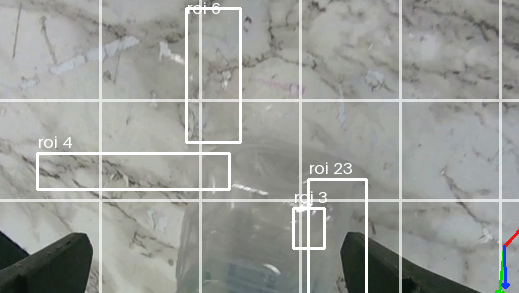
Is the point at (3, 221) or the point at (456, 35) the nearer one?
the point at (456, 35)
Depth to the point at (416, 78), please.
about 18.5 cm
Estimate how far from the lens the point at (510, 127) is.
about 17.8 cm
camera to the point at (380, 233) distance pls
about 20.4 cm
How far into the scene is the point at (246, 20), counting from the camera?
about 20.3 cm
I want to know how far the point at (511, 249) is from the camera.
about 18.7 cm
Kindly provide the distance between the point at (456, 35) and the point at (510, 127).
about 4.2 cm
